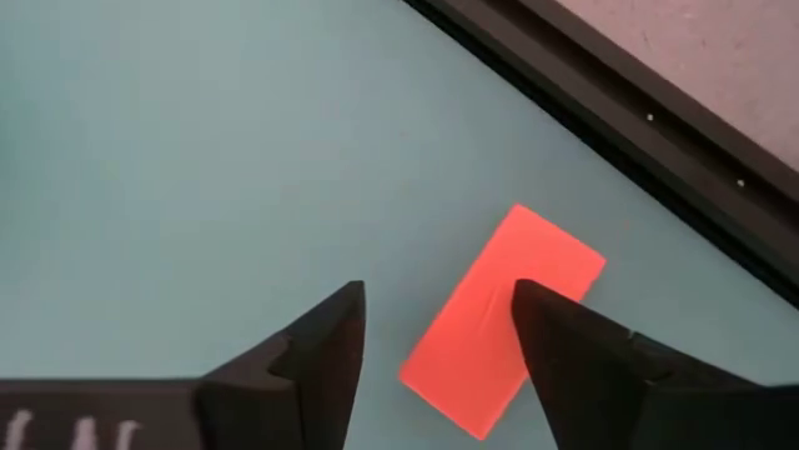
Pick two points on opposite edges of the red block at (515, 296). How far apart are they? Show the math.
Actual size ≈ 5.5 cm
Edge pixels: (439, 409), (561, 230)
Apparent size = √((561 - 439)² + (409 - 230)²) = 217 px
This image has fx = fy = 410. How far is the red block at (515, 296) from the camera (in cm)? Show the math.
Depth = focal length × actual size / apparent size = 410 × 5.5 / 217 = 10.4 cm
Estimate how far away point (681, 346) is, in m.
0.110
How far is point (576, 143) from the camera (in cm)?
11.6
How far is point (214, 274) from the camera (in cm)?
13.0
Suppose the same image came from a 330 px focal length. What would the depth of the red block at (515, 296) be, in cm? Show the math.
Depth = focal length × actual size / apparent size = 330 × 5.5 / 217 = 8.4 cm
